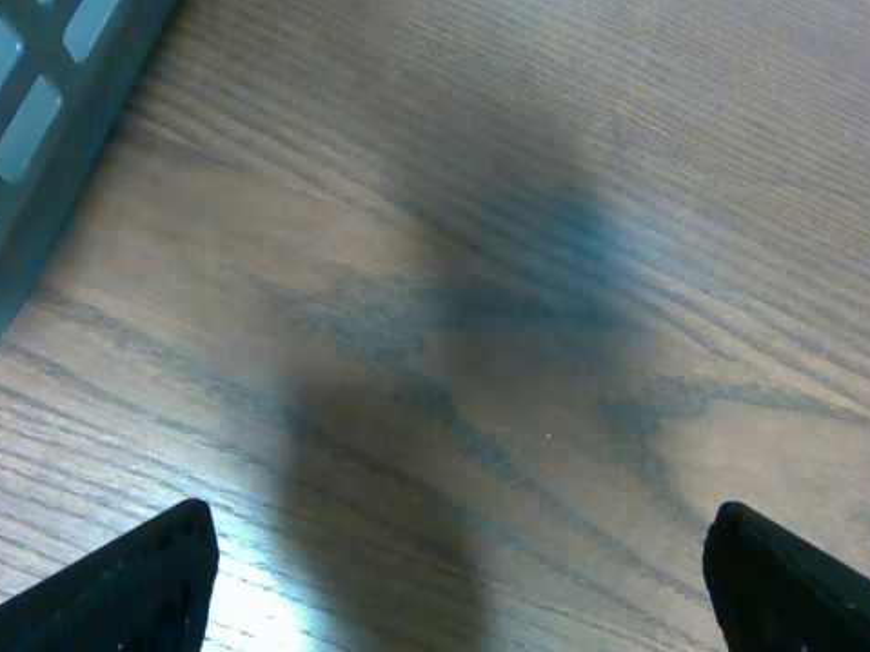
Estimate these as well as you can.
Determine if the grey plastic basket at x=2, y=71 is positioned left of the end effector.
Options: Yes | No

Yes

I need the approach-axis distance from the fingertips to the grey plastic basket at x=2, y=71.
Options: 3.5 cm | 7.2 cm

7.2 cm

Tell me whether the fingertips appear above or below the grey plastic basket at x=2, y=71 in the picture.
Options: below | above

below

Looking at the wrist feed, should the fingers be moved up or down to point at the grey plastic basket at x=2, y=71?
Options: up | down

up

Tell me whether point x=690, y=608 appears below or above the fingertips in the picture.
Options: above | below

below

